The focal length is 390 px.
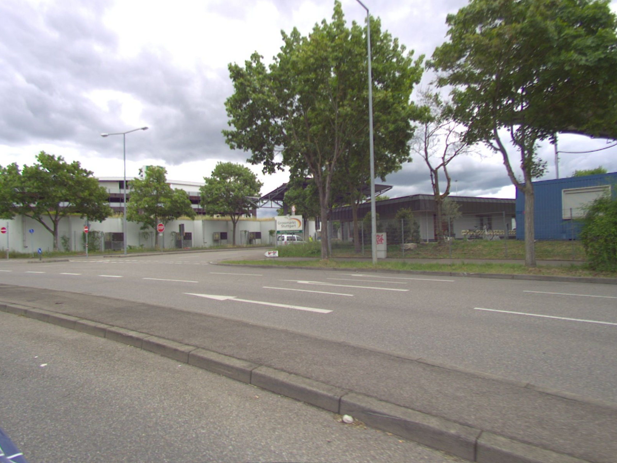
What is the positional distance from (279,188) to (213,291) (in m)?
44.8

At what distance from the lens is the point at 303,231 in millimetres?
29310

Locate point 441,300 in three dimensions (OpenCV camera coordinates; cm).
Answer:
(275, 138, 817)

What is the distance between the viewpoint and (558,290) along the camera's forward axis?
969cm

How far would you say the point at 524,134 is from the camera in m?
13.8

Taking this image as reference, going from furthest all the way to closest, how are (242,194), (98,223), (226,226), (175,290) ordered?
(226,226), (242,194), (98,223), (175,290)

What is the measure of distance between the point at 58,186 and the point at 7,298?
118ft

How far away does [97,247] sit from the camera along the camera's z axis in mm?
45841

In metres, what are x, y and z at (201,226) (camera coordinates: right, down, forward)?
(-16.30, -0.72, 57.87)

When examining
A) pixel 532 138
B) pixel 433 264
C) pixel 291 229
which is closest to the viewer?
pixel 532 138

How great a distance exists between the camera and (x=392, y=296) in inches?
350

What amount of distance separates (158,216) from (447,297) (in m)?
50.6

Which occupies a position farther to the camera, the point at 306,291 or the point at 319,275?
the point at 319,275

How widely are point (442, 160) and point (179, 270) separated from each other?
17345 millimetres

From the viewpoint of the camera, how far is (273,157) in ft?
75.7

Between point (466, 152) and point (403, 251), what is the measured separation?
6.11 metres

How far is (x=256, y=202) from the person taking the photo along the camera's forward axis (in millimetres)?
58541

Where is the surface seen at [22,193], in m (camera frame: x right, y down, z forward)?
(-30.33, -3.96, 39.39)

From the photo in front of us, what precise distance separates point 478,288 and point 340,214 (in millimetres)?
26100

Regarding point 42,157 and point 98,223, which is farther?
point 98,223

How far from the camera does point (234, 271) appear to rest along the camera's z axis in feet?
61.9

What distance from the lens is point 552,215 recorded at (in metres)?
19.6
